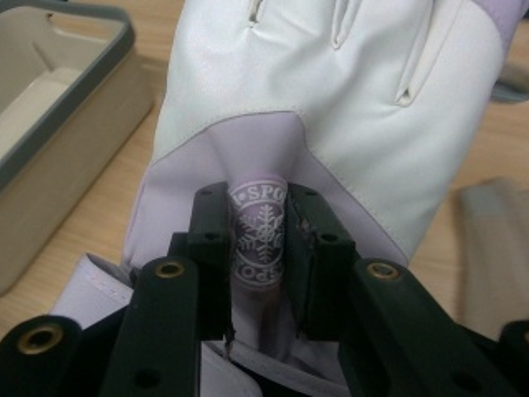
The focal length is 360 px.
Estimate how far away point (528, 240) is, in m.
0.23
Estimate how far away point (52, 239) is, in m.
0.30
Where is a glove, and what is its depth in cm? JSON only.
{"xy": [328, 93], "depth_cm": 9.6}
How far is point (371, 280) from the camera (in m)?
0.07
